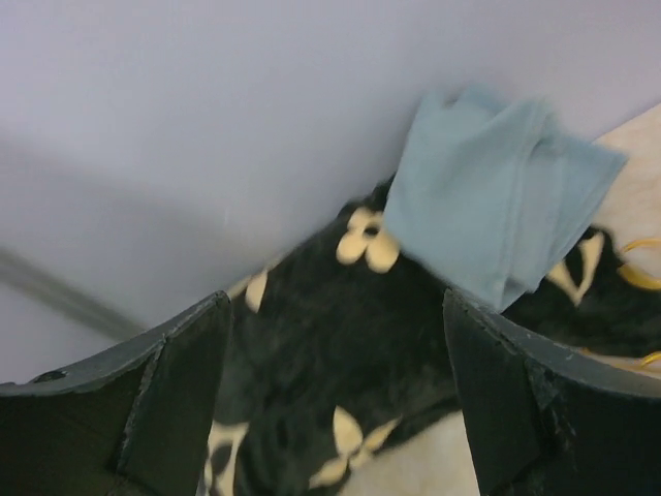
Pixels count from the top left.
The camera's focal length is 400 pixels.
So how far away from us is the surface at (38,323) in this picture? Use a full sentence. The surface at (38,323) lies at roughly 21 in from the camera.
So how far away from us is the surface at (292,209) in this picture? Use a full sentence. The surface at (292,209) lies at roughly 25 in from the camera.
So how far away from us is the surface at (296,223) in this picture? Use a full sentence. The surface at (296,223) lies at roughly 26 in from the camera.
So how far away from us is the surface at (568,304) in this picture? Use a full sentence. The surface at (568,304) lies at roughly 18 in from the camera.
So how far away from us is the surface at (429,93) in this picture? Use a full sentence. The surface at (429,93) lies at roughly 22 in from the camera.
So how far away from us is the surface at (429,384) in this picture? Use a full sentence. The surface at (429,384) lies at roughly 19 in from the camera.
Quick one: depth of the surface at (429,319)? Use a full sentence. The surface at (429,319) has a depth from the camera of 18 in.
